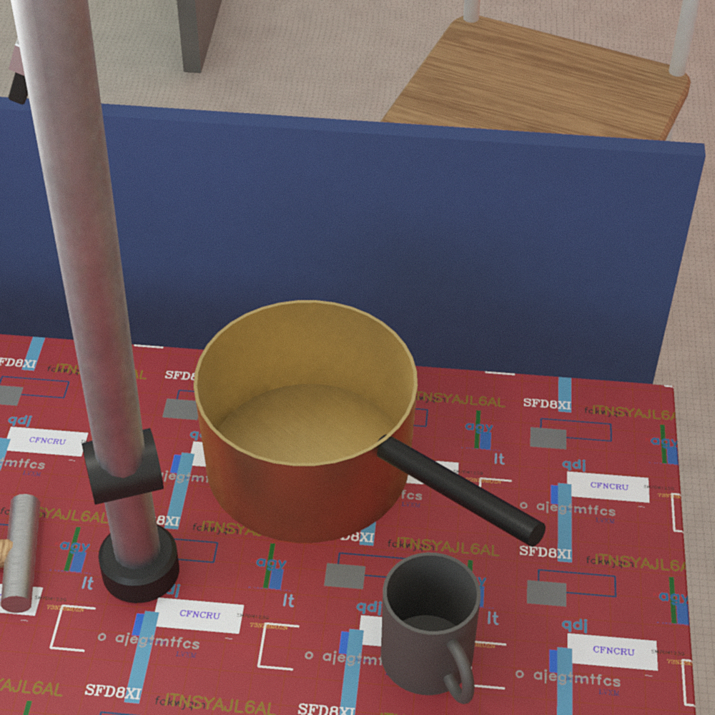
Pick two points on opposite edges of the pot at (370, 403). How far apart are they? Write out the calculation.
Actual size ≈ 19.5 cm
Opposite edges: (368, 526), (372, 316)
Size in pixels = √((372 - 368)² + (526 - 316)²) = 210 px
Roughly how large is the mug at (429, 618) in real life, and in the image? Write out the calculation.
Actual size ≈ 11.9 cm
Opposite edges: (425, 694), (434, 553)
Size in pixels = √((434 - 425)² + (694 - 553)²) = 141 px
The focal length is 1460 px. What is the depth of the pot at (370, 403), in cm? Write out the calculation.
Depth = focal length × actual size / size in pixels = 1460 × 19.5 / 210 = 135.6 cm
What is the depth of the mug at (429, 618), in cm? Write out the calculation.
Depth = focal length × actual size / size in pixels = 1460 × 11.9 / 141 = 123.2 cm
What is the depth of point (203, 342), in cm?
170.1
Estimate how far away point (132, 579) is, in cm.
125.4
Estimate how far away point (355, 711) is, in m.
1.208
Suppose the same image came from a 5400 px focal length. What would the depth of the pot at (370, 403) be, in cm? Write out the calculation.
Depth = focal length × actual size / size in pixels = 5400 × 19.5 / 210 = 501.4 cm
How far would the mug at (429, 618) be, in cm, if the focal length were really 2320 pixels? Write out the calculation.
Depth = focal length × actual size / size in pixels = 2320 × 11.9 / 141 = 195.8 cm
